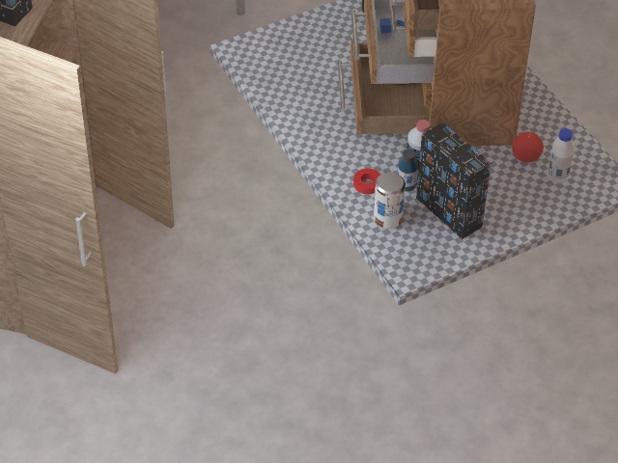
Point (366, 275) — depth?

Depth: 4.55 m.

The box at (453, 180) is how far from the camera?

Looks like 3.64 m.

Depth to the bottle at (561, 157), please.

Somewhere near 3.78 m.

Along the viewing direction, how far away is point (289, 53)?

Estimated at 4.13 m.

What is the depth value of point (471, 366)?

4.35 m from the camera.

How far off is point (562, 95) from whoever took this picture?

5.03 m or so.

